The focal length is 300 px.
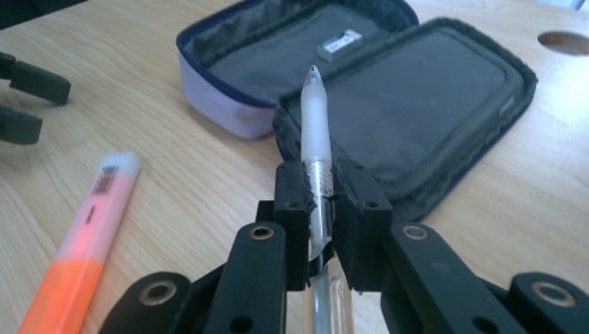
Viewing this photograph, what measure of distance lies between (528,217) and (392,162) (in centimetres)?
8.7

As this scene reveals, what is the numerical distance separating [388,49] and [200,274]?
0.684ft

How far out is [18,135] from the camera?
208 millimetres

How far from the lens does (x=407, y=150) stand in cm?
17.9

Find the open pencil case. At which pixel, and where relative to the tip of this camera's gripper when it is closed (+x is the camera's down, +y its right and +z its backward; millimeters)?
[389,103], offset (-48, 54, -87)

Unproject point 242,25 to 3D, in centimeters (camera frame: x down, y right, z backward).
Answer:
(-13.4, -4.9, -28.6)

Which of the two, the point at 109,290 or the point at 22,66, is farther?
the point at 22,66

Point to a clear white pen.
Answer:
[316, 128]

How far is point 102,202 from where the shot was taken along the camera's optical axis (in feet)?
0.586

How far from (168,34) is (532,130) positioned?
37.1cm

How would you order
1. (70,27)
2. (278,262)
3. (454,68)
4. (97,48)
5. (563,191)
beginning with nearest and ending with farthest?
1. (278,262)
2. (563,191)
3. (454,68)
4. (97,48)
5. (70,27)

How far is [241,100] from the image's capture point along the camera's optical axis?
0.661 feet

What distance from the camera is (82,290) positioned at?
14.8cm

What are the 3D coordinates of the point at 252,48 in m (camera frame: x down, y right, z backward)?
(-0.111, -0.039, -0.283)

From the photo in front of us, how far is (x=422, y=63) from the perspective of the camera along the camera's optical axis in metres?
0.232

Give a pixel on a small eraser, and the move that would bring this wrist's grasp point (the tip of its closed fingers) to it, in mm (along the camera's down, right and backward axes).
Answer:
(339,42), offset (-123, 34, -171)

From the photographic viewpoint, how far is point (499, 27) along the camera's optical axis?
32.2cm

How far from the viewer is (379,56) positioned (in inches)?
9.08

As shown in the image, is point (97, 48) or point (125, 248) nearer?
point (125, 248)

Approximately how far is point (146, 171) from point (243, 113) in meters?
0.081
